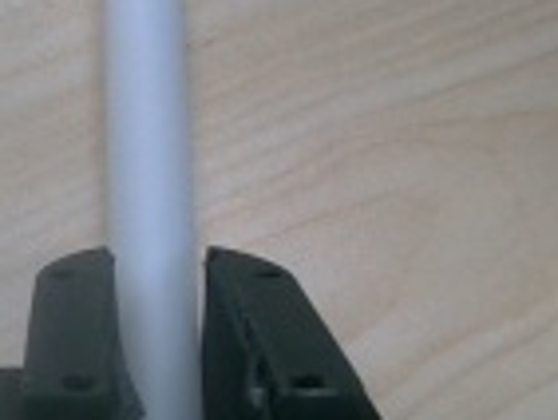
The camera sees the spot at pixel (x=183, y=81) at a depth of 13cm.
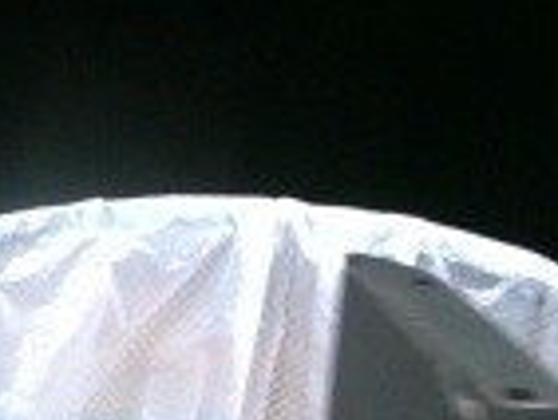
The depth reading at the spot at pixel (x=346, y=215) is 28cm.
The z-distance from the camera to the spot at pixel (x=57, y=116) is 166cm.
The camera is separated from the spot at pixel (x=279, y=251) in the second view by 28cm.
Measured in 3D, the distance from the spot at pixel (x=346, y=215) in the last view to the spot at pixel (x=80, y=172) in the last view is 146cm.
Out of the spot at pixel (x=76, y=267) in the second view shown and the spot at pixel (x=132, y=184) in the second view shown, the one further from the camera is the spot at pixel (x=132, y=184) in the second view shown.
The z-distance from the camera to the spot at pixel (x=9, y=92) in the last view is 169cm.
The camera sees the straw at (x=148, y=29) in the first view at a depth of 12cm.
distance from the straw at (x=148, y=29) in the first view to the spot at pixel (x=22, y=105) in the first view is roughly 2cm
